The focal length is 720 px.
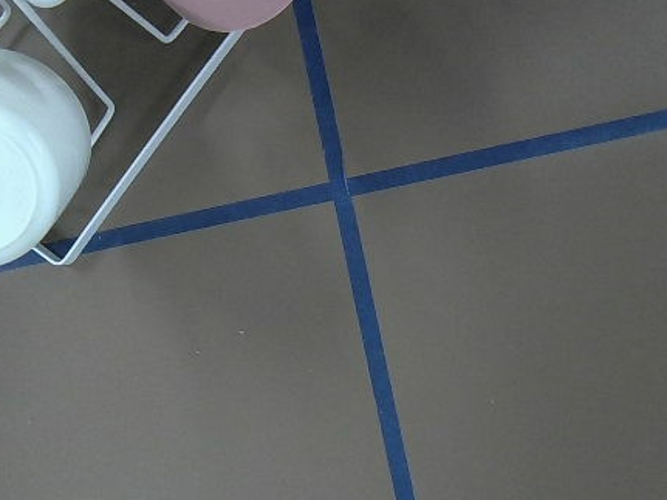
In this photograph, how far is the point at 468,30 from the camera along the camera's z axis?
0.381 meters

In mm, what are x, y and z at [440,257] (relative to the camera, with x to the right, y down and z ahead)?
(55, 4, 381)

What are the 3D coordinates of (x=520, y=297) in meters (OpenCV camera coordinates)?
(0.097, 0.025, 0.382)

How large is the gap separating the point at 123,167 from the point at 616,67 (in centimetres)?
26.1

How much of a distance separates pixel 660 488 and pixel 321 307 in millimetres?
199

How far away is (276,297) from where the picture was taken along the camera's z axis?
0.380m

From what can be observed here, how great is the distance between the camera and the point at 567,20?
38.2 centimetres

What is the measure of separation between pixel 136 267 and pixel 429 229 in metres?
0.156

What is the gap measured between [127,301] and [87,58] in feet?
0.431

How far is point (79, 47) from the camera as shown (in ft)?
1.237

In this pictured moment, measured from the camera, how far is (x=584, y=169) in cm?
38.2

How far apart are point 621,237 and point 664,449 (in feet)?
0.368

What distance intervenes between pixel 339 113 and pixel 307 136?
0.82 inches

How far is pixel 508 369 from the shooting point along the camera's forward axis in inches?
15.05

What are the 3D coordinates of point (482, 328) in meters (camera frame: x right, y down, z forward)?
(0.077, 0.041, 0.382)

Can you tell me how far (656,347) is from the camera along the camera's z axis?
1.257 ft

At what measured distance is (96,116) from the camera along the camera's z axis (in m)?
0.376

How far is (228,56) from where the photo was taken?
1.245 ft
